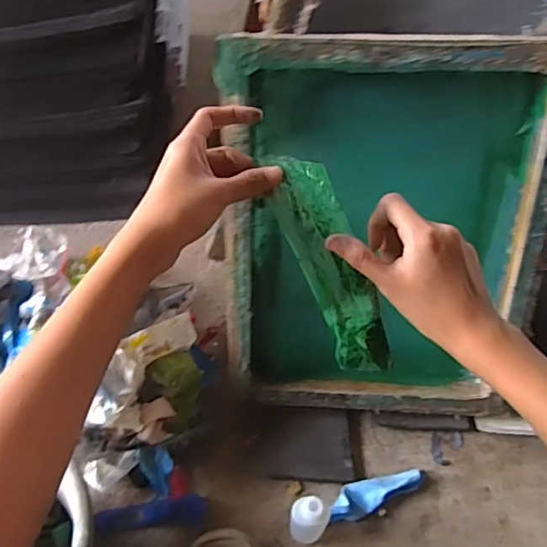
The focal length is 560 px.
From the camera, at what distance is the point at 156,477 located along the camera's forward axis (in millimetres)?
648

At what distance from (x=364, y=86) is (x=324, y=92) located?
4.2 cm

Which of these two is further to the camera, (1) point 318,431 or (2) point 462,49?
(1) point 318,431

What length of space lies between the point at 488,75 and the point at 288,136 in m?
0.212

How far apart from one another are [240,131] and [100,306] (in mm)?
319

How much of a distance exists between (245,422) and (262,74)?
1.405 ft

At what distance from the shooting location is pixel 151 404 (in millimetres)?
660

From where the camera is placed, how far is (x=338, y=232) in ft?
1.301

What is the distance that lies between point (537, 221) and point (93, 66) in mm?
570

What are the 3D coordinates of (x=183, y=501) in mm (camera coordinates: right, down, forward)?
(-107, 267, 670)

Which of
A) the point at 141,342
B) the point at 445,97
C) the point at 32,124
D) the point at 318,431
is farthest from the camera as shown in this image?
the point at 32,124

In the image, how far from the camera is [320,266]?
40.6cm

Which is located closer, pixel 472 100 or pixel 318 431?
pixel 472 100

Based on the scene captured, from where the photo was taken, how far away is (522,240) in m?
0.625

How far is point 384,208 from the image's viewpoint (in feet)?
1.342

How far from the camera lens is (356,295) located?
42.5cm

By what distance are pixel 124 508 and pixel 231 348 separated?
0.229 m

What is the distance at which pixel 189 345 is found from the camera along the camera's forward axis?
0.731 m

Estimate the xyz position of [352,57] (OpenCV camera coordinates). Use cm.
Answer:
(7.6, -21.1, 53.6)

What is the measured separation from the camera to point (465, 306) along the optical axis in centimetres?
37.5

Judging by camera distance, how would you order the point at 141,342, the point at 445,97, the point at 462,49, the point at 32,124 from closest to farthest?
the point at 462,49 < the point at 445,97 < the point at 141,342 < the point at 32,124

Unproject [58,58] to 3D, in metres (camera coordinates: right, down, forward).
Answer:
(-0.282, -0.282, 0.698)

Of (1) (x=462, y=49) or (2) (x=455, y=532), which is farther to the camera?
(2) (x=455, y=532)
